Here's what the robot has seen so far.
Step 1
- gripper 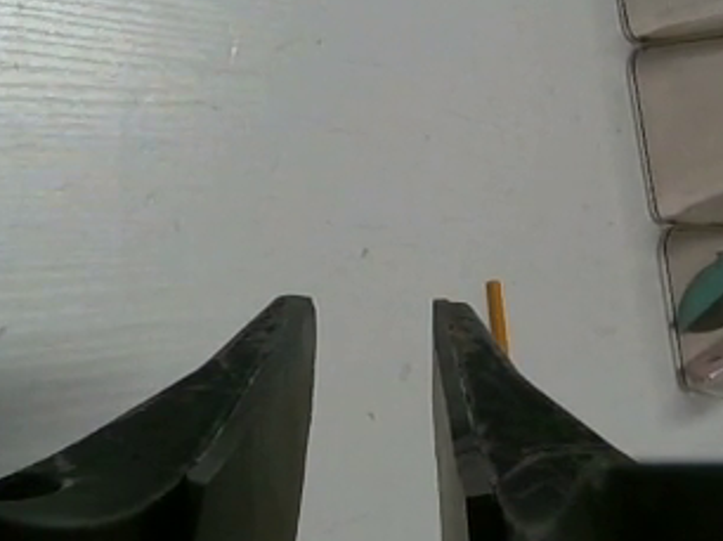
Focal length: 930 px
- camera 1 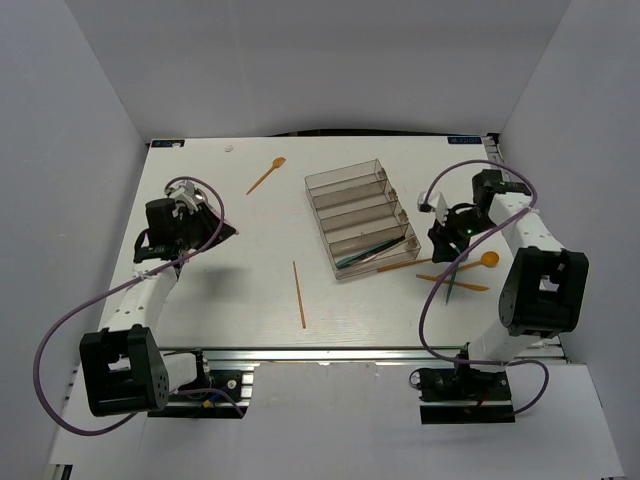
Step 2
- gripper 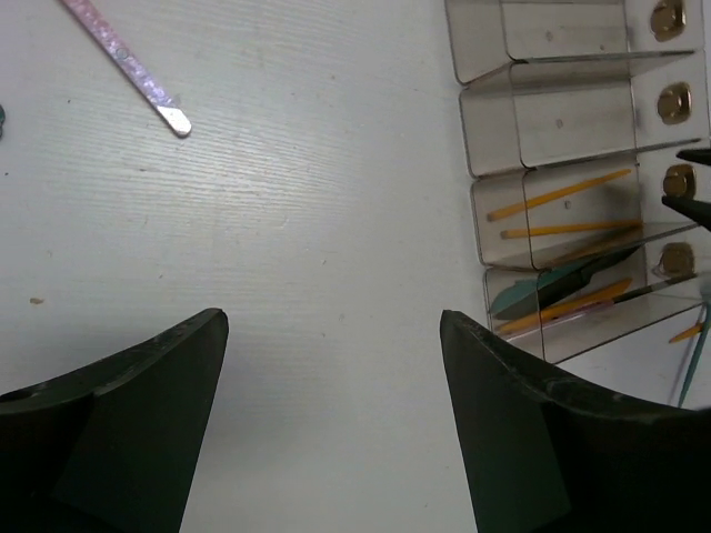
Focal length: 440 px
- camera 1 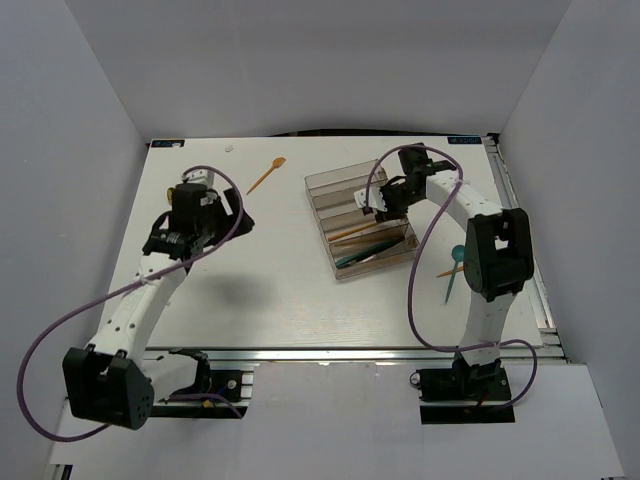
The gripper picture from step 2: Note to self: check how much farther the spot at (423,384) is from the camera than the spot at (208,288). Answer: 7.3cm
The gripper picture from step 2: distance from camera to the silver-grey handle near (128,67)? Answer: 27.0cm
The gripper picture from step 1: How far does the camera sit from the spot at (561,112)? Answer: 35.2cm
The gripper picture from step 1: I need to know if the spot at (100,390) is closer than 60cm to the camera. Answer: yes
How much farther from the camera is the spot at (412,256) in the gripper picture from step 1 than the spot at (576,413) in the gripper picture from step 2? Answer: 25.5cm
